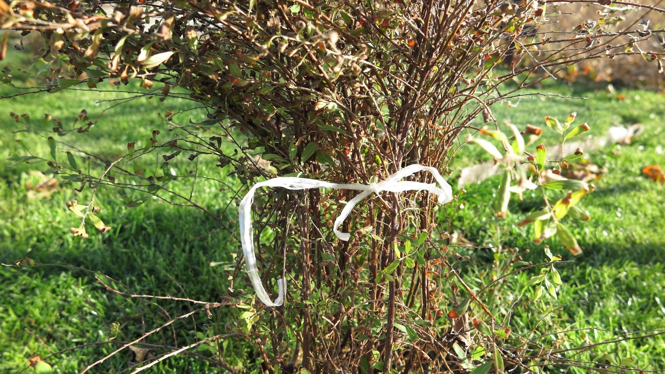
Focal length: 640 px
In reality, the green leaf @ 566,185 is 1.0 cm wide.
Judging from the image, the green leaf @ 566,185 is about 4.0 cm long.
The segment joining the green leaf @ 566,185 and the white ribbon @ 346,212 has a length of 26.7 cm.
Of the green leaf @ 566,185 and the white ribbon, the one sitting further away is the white ribbon.
